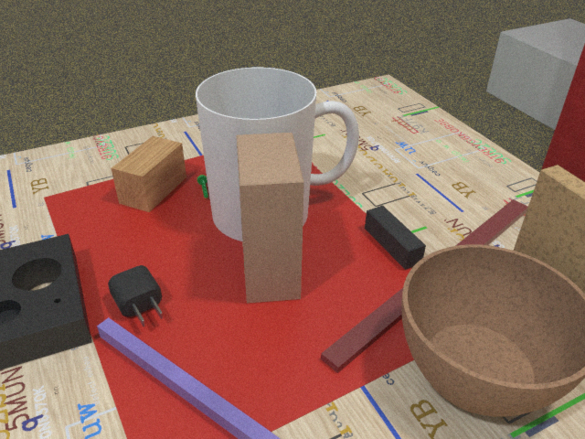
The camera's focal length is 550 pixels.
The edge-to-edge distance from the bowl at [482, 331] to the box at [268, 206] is 7.3 centimeters.
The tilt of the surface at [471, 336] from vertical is 90°.
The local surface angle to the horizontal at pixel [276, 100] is 88°.
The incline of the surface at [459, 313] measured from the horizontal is 59°.
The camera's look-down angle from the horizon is 38°.
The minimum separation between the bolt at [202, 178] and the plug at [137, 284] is 10.9 centimeters.
